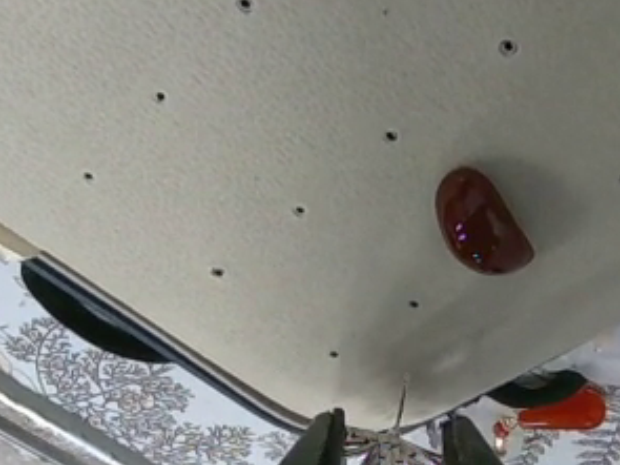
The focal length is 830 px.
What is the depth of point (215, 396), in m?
0.216
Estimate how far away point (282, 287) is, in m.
0.138
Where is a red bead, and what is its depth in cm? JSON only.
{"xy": [482, 234], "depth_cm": 11.6}
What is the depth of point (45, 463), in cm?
25.0
